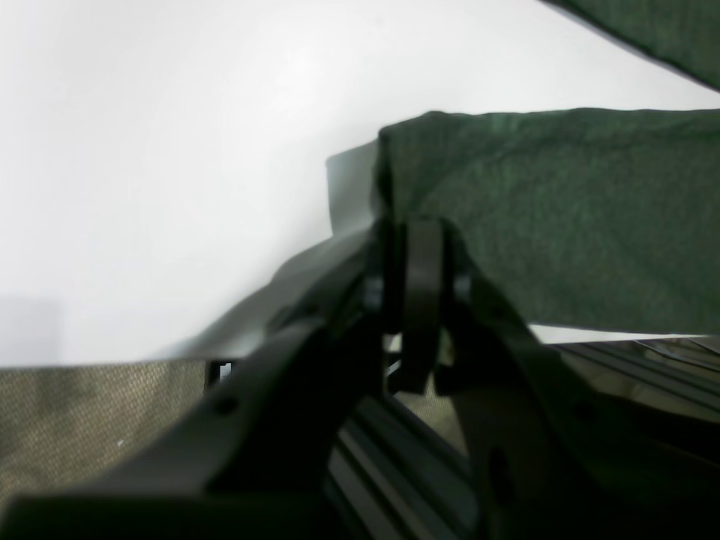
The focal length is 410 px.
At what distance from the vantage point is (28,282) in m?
0.108

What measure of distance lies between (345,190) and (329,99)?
0.028 m

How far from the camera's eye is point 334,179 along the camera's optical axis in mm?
131

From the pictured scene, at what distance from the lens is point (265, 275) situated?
0.418 feet

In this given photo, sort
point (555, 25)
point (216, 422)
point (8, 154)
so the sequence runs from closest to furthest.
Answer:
point (216, 422), point (8, 154), point (555, 25)

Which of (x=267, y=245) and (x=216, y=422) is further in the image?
(x=267, y=245)

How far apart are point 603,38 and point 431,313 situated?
0.530ft

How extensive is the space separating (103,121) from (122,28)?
0.074 feet

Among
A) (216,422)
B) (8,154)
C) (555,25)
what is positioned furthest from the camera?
(555,25)

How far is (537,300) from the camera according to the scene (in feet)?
0.512

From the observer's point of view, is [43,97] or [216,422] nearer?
[216,422]

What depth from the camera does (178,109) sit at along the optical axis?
11.3cm

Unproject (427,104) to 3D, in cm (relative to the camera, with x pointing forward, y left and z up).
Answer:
(13.8, -2.4, 5.7)

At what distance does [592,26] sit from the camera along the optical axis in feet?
0.536

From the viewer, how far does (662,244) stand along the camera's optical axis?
0.182m

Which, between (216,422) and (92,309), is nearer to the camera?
(216,422)

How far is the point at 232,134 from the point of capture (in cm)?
11.9

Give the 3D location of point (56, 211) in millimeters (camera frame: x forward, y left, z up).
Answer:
(108, 72, 14)

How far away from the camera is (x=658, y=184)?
0.178m

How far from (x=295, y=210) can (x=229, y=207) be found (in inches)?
0.73

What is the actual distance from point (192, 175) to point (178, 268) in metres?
0.026

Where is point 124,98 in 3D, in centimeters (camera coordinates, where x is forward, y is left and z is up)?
(10.8, 5.7, 4.2)

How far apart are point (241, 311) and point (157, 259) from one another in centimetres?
2.6
